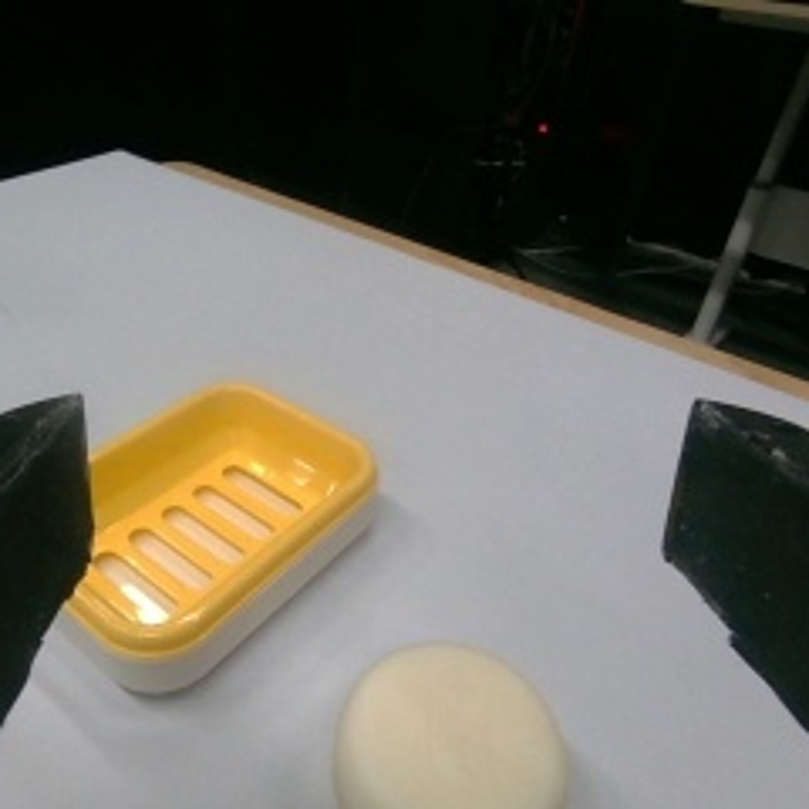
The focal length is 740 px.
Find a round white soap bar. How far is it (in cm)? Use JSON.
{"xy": [446, 733], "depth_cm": 20.1}
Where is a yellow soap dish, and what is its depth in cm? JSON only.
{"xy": [234, 487], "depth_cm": 31.7}
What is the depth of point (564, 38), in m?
1.76
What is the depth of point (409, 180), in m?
1.96
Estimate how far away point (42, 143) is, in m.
1.16
